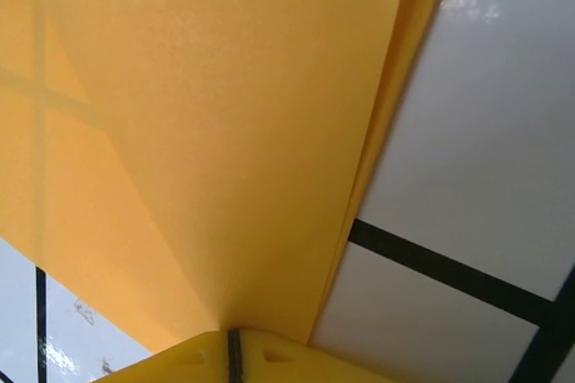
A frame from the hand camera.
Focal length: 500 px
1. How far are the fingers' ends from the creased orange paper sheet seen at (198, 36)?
0.06 m in a straight line.
